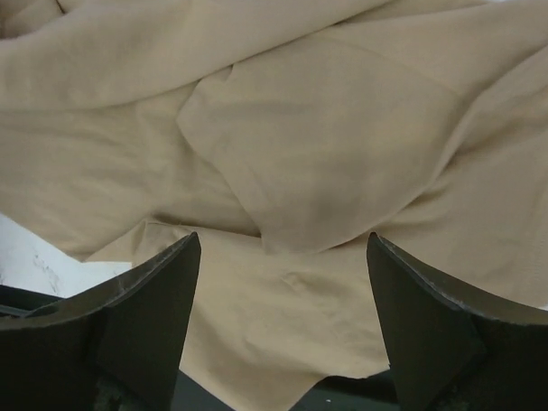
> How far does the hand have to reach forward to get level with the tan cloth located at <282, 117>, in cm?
about 14.5 centimeters
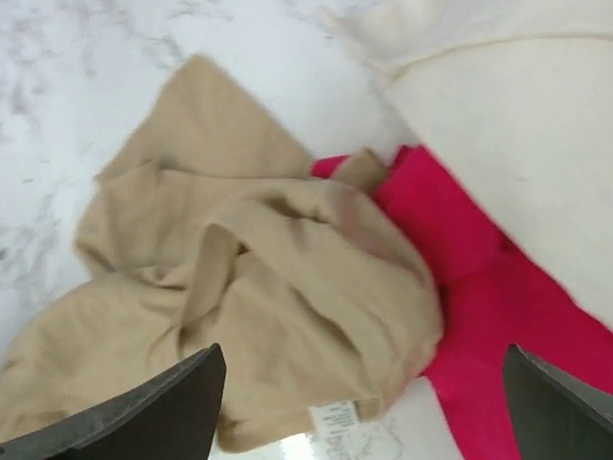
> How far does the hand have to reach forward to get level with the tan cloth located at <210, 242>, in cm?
about 13.5 centimeters
